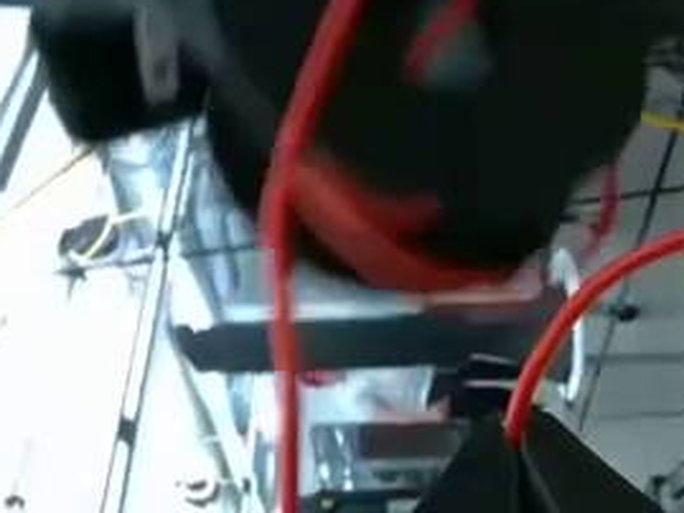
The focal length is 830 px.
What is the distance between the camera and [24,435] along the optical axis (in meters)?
3.605

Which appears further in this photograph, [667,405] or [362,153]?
[667,405]

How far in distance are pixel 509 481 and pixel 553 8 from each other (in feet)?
0.287

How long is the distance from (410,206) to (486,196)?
0.012 m

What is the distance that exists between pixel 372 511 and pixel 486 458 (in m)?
3.050

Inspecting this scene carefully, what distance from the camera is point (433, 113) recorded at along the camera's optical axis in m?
0.135

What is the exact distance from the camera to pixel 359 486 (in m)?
3.108

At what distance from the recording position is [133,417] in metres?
3.936

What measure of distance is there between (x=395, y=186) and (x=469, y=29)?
30mm

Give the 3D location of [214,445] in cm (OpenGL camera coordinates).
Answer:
(-60.9, -93.1, -408.6)

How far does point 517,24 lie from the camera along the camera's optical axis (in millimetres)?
137

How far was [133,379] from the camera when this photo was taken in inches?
157.85

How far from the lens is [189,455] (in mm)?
4026

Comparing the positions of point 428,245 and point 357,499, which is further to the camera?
point 357,499

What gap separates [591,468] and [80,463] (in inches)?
155.75

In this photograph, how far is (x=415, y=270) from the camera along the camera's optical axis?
0.134 metres

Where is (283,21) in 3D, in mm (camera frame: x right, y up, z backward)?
(-10, 41, -148)

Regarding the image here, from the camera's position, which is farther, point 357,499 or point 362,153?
point 357,499

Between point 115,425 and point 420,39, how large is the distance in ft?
13.086

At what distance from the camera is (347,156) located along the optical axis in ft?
0.440

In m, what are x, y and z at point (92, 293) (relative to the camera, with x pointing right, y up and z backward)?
(-1.148, -0.180, -4.018)
